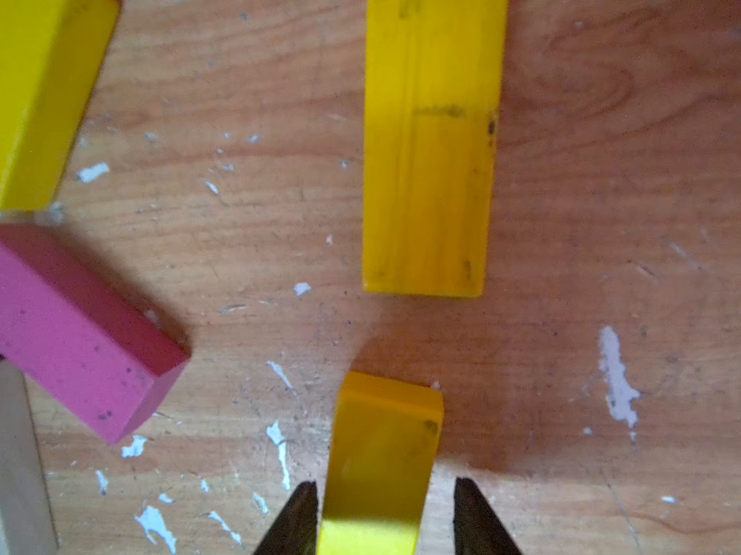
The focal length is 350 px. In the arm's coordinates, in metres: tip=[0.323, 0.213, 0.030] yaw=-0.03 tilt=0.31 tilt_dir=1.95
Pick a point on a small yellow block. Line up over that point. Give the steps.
Small yellow block: at (386, 429)
Going straight down, the gripper lands at: (389, 499)
Offset right in the picture ~ -0.002 m
Offset up in the picture ~ 0.019 m
Picture right, in the arm's axes = (cos(yaw), sin(yaw)) = (cos(-0.03), sin(-0.03)) = (1.000, -0.030)
Picture up, in the arm's axes = (-sin(yaw), cos(yaw)) = (0.030, 1.000)
Move = offset right * picture right + offset up * picture up = -0.002 * (1.000, -0.030) + 0.019 * (0.030, 1.000) = (-0.001, 0.019) m
Goal = tip + move = (0.323, 0.213) + (-0.001, 0.019) = (0.322, 0.232) m
Distance to move = sqrt((-0.001)**2 + 0.019**2) = 0.019 m
Lined up before the move (within 0.02 m)? 0.019 < 0.02, so yes
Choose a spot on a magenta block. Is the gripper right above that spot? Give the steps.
Magenta block: at (63, 331)
Going straight down, the gripper lands at: (389, 499)
Offset right in the picture ~ -0.092 m
Offset up in the picture ~ 0.041 m
Picture right, in the arm's axes = (cos(yaw), sin(yaw)) = (cos(-0.03), sin(-0.03)) = (1.000, -0.030)
Picture up, in the arm's axes = (-sin(yaw), cos(yaw)) = (0.030, 1.000)
Move = offset right * picture right + offset up * picture up = -0.092 * (1.000, -0.030) + 0.041 * (0.030, 1.000) = (-0.091, 0.044) m
Goal = tip + move = (0.323, 0.213) + (-0.091, 0.044) = (0.232, 0.257) m
Distance to move = sqrt((-0.091)**2 + 0.044**2) = 0.101 m
Lined up (within 0.02 m)? 0.101 >= 0.02, so no
